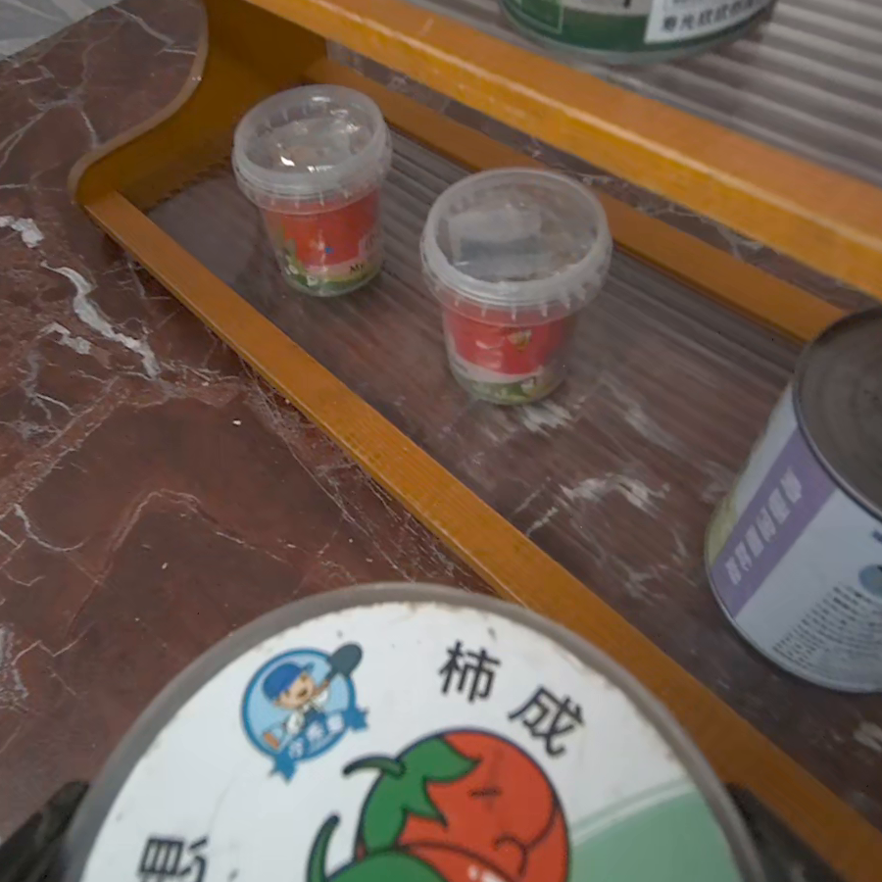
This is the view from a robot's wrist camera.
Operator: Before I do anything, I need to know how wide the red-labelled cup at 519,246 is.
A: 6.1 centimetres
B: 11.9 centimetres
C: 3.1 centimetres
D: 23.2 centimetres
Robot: A
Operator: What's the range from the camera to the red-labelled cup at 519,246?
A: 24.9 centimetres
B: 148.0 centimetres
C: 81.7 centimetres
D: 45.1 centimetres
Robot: A
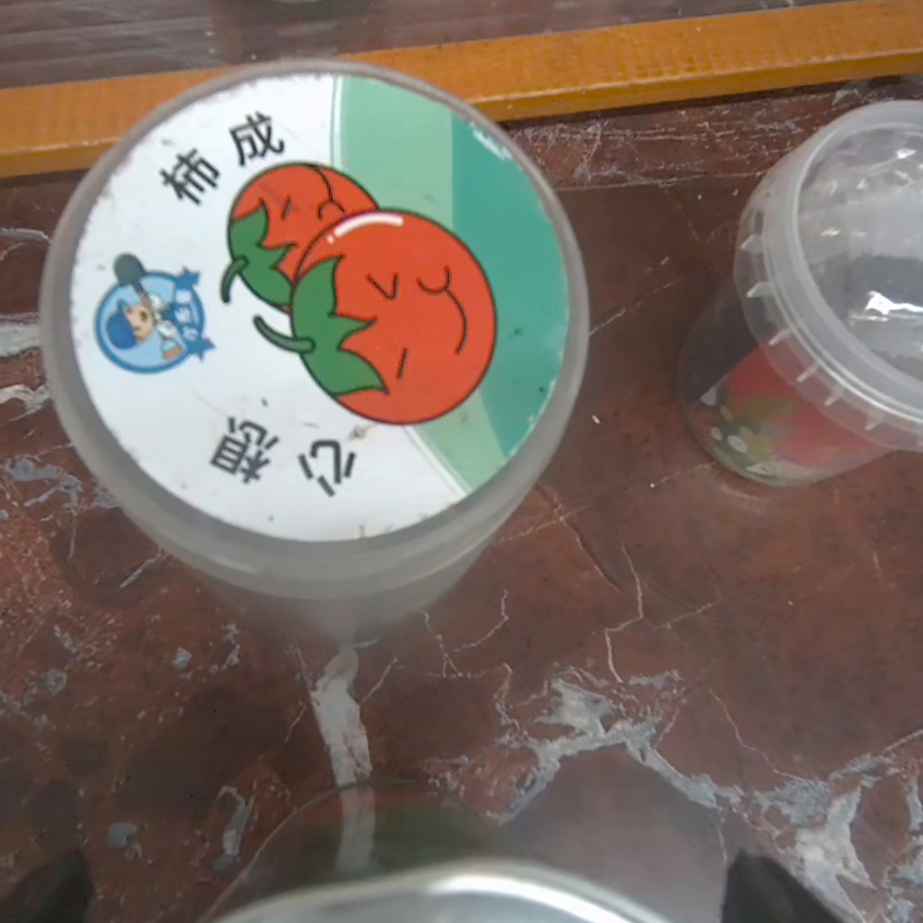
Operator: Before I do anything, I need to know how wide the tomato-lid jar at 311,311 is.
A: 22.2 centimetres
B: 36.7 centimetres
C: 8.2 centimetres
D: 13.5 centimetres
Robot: C
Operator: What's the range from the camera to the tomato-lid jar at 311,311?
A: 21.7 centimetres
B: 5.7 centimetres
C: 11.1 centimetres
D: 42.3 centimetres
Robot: C
